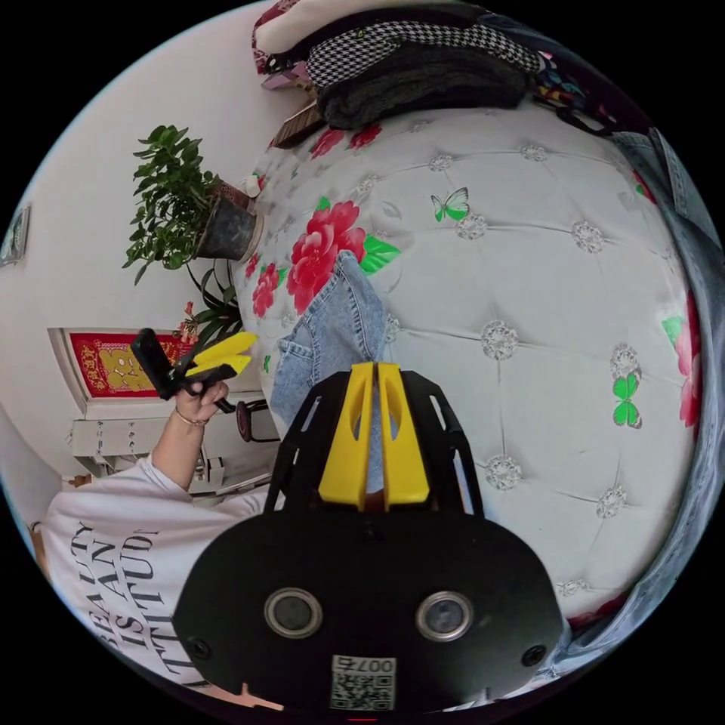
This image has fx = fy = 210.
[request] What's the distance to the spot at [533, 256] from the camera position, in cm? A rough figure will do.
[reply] 16 cm
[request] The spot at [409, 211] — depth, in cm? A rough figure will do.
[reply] 25 cm
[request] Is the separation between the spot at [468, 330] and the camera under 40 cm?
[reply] yes
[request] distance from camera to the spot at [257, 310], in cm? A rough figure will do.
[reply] 53 cm
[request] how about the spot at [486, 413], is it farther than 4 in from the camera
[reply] yes
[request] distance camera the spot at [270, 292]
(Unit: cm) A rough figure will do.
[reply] 49 cm
